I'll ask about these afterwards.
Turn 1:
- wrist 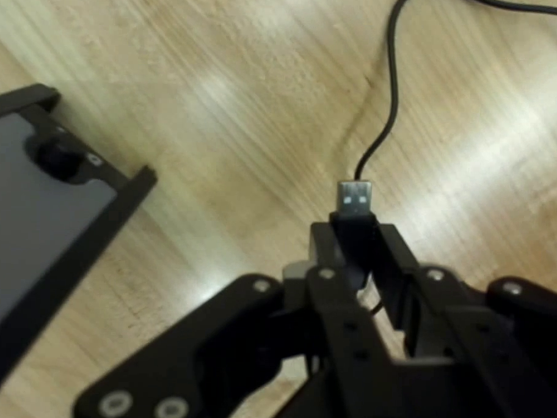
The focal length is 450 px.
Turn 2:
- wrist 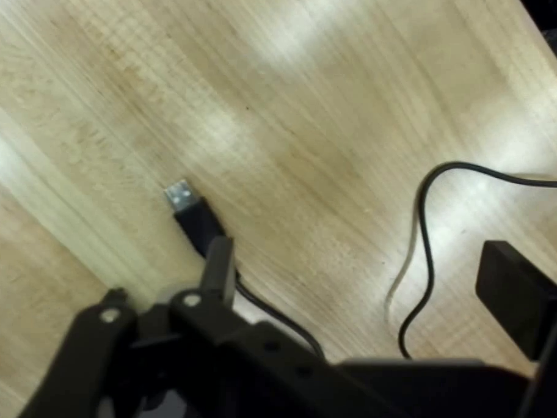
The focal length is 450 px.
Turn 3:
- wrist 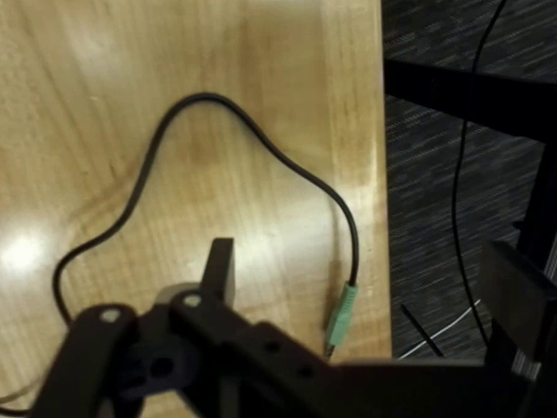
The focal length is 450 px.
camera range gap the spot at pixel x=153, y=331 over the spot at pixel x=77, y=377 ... 2.4 centimetres.
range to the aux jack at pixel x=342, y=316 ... 20.9 centimetres.
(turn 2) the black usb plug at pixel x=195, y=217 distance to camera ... 21.1 centimetres.
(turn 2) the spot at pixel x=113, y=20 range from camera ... 19.6 centimetres.
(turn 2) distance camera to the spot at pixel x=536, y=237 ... 23.0 centimetres.
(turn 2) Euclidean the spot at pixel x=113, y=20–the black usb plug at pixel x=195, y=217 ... 9.4 centimetres.
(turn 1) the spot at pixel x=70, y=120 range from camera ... 20.7 centimetres.
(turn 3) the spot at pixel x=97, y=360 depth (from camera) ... 9.0 centimetres.
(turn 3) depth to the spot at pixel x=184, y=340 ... 10.9 centimetres.
